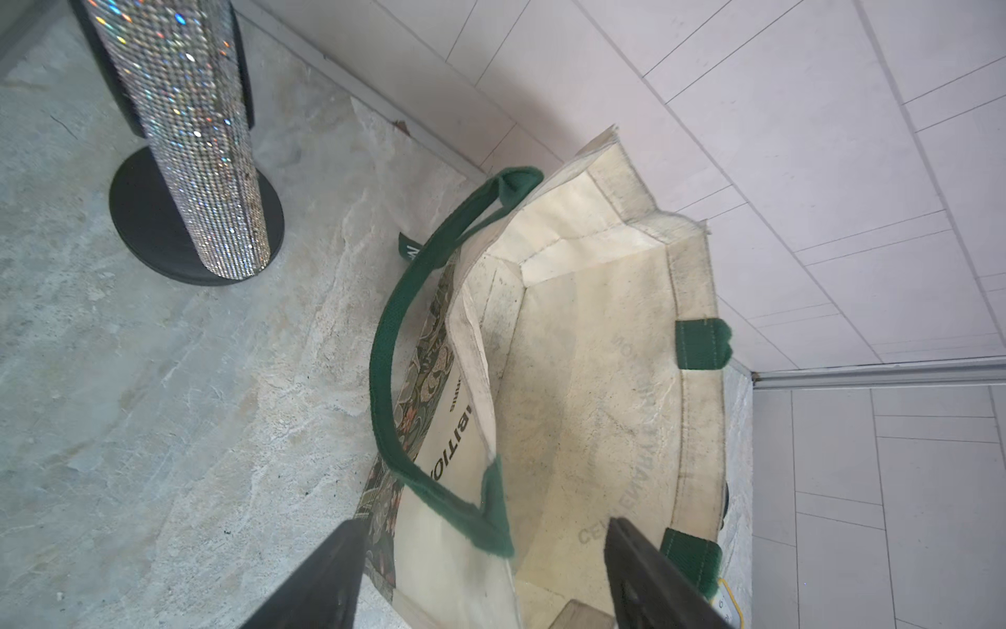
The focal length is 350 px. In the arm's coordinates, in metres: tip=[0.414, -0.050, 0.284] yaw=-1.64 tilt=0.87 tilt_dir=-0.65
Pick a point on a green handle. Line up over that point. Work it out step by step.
Green handle: at (386, 346)
Going straight down, the gripper lands at: (328, 445)
Gap right in the picture ≈ 0.017 m
Gap up in the picture ≈ 0.071 m
Picture right, in the arm's axes = (cos(yaw), sin(yaw)) = (cos(-1.64), sin(-1.64)) = (-0.069, -0.998)
Picture up, in the arm's axes = (-sin(yaw), cos(yaw)) = (0.998, -0.069)
Move = gap right · picture right + gap up · picture up = 0.017 · (-0.069, -0.998) + 0.071 · (0.998, -0.069) = (0.070, -0.022) m
Target = tip + move = (0.414, -0.050) + (0.070, -0.022) = (0.484, -0.072) m
Distance to move = √(0.070² + (-0.022)²) = 0.073 m
Lined up before the move (within 0.02 m)? 0.073 ≥ 0.02, so no
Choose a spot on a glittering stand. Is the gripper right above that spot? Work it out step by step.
Glittering stand: at (189, 136)
Going straight down, the gripper lands at: (328, 445)
Gap right in the picture ≈ -0.090 m
Gap up in the picture ≈ 0.125 m
Picture right, in the arm's axes = (cos(yaw), sin(yaw)) = (cos(-1.64), sin(-1.64)) = (-0.069, -0.998)
Picture up, in the arm's axes = (-sin(yaw), cos(yaw)) = (0.998, -0.069)
Move = gap right · picture right + gap up · picture up = -0.090 · (-0.069, -0.998) + 0.125 · (0.998, -0.069) = (0.131, 0.081) m
Target = tip + move = (0.414, -0.050) + (0.131, 0.081) = (0.545, 0.031) m
Distance to move = √(0.131² + 0.081²) = 0.154 m
Lined up (within 0.02 m)? 0.154 ≥ 0.02, so no
